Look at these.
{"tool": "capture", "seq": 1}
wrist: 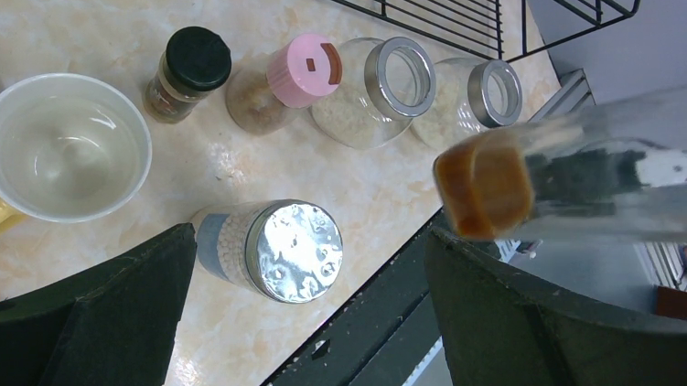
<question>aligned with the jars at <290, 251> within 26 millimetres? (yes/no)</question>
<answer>no</answer>
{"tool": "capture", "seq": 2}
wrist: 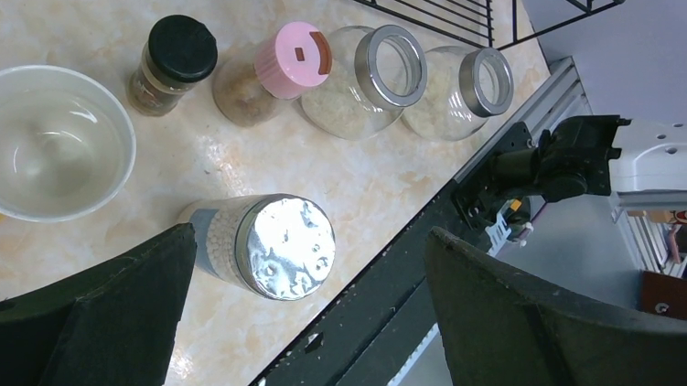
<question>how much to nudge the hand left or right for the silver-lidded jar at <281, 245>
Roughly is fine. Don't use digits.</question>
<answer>twelve millimetres to the left</answer>
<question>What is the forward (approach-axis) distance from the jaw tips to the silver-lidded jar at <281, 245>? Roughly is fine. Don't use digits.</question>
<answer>twenty-nine millimetres</answer>
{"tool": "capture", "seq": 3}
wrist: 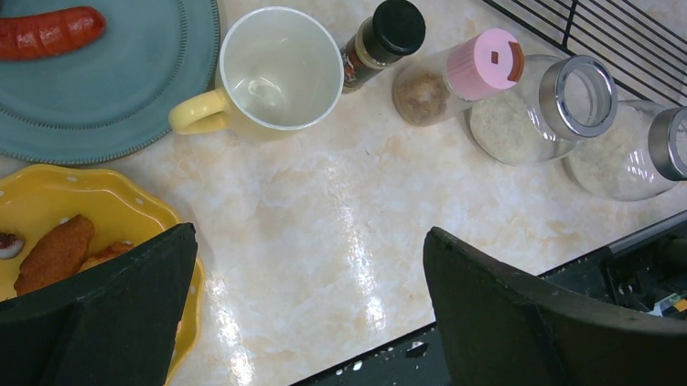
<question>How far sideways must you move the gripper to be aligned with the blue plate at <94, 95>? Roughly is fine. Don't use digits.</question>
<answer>one hundred sixty-four millimetres to the left</answer>
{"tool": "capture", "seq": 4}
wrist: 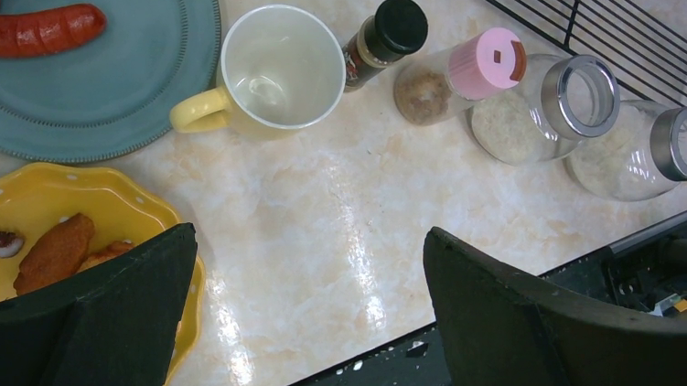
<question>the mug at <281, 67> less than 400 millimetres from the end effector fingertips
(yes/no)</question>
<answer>yes</answer>
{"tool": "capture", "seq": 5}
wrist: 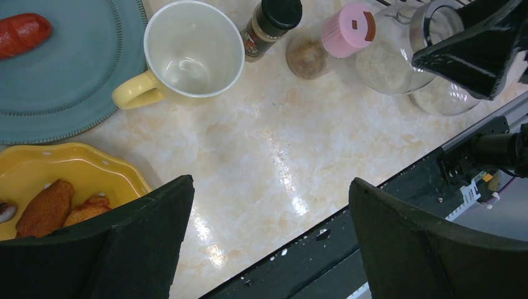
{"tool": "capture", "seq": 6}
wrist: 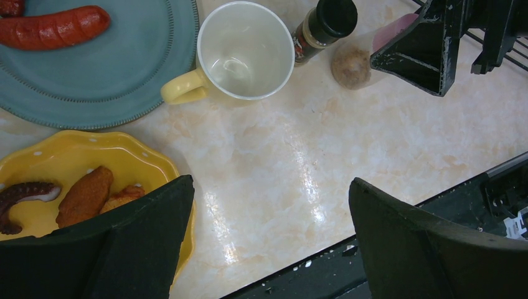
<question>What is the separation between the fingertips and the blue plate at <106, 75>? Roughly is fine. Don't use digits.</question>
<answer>two hundred twenty-eight millimetres</answer>
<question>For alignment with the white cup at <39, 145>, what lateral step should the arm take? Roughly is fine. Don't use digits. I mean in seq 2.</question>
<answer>one hundred ninety millimetres to the left</answer>
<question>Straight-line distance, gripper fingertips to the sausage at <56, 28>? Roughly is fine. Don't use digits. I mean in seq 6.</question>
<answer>two hundred forty-five millimetres</answer>
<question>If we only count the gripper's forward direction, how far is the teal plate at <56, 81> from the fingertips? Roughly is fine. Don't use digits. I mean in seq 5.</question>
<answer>one hundred thirty-nine millimetres</answer>
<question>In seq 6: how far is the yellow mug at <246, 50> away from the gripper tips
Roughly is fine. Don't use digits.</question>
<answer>one hundred eighty-five millimetres</answer>
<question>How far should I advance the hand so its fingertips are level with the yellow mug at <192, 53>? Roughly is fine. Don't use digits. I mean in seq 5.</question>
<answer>one hundred ninety-four millimetres</answer>
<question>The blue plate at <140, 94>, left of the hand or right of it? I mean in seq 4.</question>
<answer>left</answer>
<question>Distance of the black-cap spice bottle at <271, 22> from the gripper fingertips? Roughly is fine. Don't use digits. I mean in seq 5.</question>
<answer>one hundred sixty-five millimetres</answer>
